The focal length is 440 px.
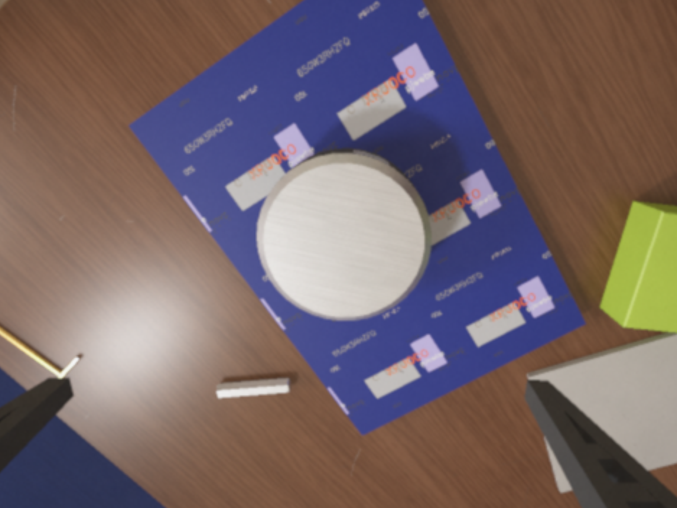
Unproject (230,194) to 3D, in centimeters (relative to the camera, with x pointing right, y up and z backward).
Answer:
(-5.8, 3.3, -24.2)

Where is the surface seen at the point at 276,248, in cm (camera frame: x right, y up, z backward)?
(-3.0, 0.3, -21.3)

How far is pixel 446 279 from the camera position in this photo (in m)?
0.250

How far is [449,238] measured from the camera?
0.795 feet

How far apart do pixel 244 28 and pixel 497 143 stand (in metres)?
0.144

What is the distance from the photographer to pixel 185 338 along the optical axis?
283mm

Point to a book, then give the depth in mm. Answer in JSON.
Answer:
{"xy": [404, 113], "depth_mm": 223}

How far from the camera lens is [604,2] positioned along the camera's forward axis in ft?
0.686

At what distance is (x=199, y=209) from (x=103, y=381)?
5.59 inches

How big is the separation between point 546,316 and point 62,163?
0.289 metres

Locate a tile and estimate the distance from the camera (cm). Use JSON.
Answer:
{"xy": [637, 399], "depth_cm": 27.5}

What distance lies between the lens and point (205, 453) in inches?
12.26

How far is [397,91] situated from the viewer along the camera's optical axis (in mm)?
220

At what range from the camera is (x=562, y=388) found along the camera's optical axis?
0.275 m

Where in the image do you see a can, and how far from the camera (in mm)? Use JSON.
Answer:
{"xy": [344, 234], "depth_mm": 209}

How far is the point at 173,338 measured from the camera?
28.3 cm

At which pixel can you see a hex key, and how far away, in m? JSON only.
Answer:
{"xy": [32, 352], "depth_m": 0.289}
